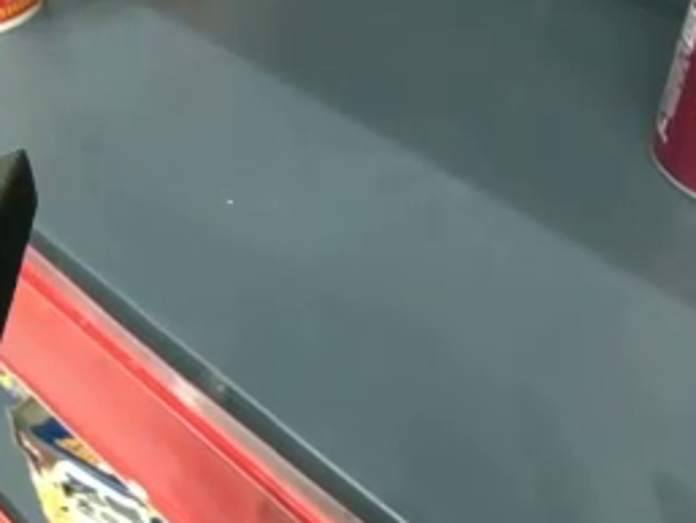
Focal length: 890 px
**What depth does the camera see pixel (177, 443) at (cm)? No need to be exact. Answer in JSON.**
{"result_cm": 25}

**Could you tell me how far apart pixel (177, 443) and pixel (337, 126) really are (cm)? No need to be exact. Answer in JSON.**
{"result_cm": 14}

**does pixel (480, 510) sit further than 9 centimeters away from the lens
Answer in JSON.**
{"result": true}

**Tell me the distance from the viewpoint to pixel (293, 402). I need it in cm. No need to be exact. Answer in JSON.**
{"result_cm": 25}

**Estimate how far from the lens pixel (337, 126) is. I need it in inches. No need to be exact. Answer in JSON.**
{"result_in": 13}

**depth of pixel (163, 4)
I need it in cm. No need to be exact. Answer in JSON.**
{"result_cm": 40}

